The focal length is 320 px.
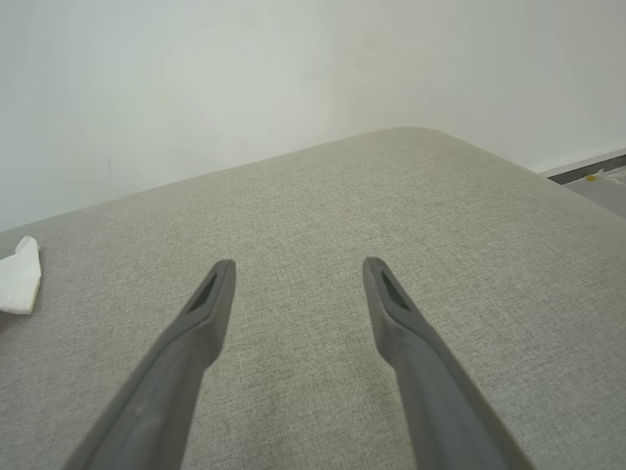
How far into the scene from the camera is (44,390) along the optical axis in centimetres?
17.5

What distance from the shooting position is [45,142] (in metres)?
0.52

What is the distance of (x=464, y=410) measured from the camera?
2.30 inches

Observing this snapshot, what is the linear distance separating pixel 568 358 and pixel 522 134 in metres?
0.74

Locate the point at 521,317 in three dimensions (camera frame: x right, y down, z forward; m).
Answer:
(0.120, 0.047, 0.179)

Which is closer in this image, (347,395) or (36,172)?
(347,395)

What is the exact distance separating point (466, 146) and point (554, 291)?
0.26 m

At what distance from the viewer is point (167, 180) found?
598 mm

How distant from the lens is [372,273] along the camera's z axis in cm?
10.0

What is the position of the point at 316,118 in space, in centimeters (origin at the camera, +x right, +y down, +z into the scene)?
(0.7, -21.7, 61.5)

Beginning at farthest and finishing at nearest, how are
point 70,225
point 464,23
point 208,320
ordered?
point 464,23 → point 70,225 → point 208,320

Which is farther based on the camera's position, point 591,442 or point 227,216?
point 227,216

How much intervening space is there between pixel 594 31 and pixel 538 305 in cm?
80.1

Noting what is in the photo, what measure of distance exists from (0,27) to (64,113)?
0.13 m

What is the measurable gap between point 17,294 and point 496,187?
1.370 feet

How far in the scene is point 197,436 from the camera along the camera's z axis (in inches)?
5.83

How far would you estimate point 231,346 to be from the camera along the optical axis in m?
0.18

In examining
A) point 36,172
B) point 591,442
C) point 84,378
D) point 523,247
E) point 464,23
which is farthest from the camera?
point 464,23

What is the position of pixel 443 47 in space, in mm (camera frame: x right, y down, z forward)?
(240, -345, 608)

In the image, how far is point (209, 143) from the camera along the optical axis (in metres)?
0.59

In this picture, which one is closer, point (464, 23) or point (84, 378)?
point (84, 378)

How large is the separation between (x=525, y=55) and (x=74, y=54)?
0.81 m

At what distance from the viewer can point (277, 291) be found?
0.21 m
